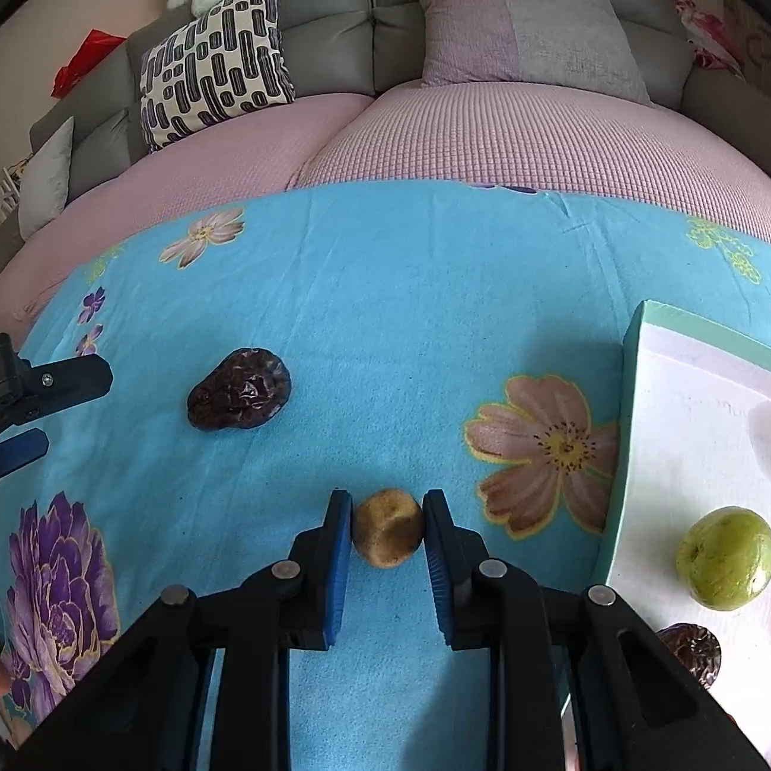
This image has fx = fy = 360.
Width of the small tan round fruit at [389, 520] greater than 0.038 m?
No.
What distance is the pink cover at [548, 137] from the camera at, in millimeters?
About 270 mm.
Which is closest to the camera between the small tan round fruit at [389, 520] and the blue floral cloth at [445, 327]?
The small tan round fruit.
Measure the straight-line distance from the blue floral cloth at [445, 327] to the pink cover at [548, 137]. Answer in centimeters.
About 29.3 cm.
